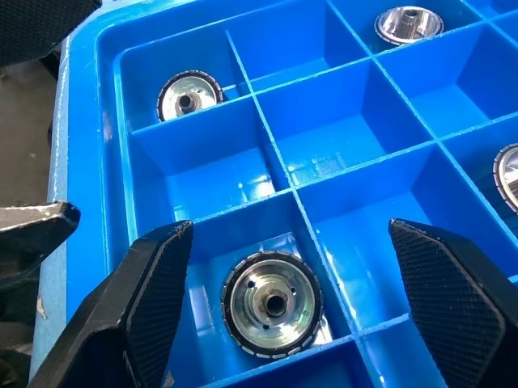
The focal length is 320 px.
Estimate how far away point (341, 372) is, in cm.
10.5
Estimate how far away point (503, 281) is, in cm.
6.5
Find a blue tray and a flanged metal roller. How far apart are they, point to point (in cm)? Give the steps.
Blue tray: pixel (342, 132), depth ~ 16.3 cm
Flanged metal roller: pixel (272, 309), depth ~ 11.0 cm
Offset across the image ~ 8.1 cm
Depth offset = 16.3 - 11.0 = 5.3 cm
Straight-line distance = sqrt(offset across the image**2 + depth offset**2) = sqrt(8.1**2 + 5.3**2) = 9.7 cm
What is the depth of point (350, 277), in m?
0.130
